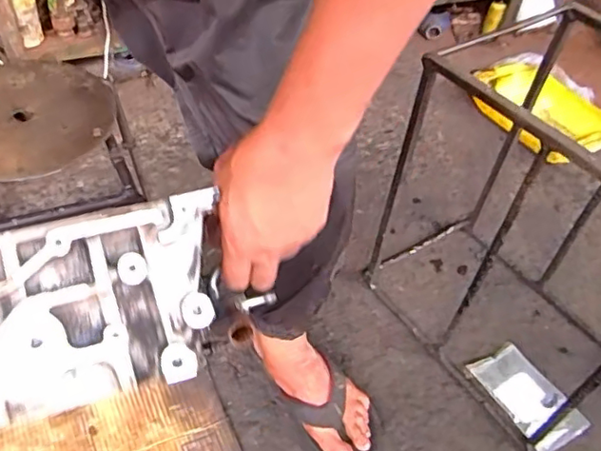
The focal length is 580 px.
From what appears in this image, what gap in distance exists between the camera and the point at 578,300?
40.50 inches

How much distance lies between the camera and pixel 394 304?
3.163 feet

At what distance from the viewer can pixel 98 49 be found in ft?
3.866

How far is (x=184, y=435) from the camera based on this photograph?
759 millimetres

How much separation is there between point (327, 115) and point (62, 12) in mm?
941

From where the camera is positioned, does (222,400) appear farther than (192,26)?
Yes

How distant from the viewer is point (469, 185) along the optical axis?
46.64 inches

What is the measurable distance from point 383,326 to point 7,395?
0.677m

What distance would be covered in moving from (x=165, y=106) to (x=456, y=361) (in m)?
0.792

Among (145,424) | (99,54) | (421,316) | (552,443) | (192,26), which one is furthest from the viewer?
(99,54)

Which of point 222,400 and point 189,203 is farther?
point 222,400

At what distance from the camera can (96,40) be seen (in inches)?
46.07

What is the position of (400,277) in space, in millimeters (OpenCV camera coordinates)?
(166, 90, 1011)

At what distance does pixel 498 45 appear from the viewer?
1.600 metres

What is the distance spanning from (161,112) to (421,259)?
0.631 metres

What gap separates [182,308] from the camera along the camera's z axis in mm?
379

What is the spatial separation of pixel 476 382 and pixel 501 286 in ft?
0.651

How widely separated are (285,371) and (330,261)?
251 millimetres

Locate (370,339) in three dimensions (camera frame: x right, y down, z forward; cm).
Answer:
(10.6, 17.8, 91.6)

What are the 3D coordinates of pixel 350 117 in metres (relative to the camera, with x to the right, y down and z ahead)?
(0.029, -0.065, 0.369)

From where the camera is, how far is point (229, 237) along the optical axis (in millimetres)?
406

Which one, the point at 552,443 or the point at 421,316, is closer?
the point at 552,443

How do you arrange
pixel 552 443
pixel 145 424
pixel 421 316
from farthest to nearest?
pixel 421 316 > pixel 552 443 > pixel 145 424
